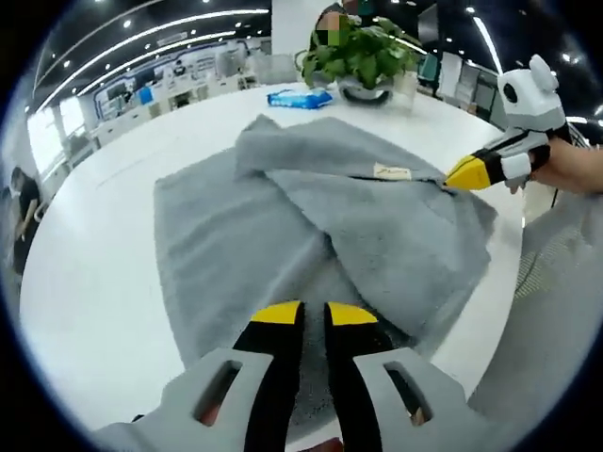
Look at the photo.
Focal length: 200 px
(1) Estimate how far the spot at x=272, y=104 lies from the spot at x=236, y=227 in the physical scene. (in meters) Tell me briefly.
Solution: Best guess: 0.464 m.
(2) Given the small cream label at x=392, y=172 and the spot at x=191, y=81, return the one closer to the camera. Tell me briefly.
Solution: That would be the small cream label at x=392, y=172.
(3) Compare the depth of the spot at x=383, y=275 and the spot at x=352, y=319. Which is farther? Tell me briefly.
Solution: I'd go with the spot at x=383, y=275.
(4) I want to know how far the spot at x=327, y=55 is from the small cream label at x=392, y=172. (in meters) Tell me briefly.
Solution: ~0.463 m
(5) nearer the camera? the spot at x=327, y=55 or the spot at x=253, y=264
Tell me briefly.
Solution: The spot at x=253, y=264 is in front.
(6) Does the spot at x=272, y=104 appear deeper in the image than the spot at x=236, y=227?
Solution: yes
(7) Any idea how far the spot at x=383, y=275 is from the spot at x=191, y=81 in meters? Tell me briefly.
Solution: Roughly 3.298 m.
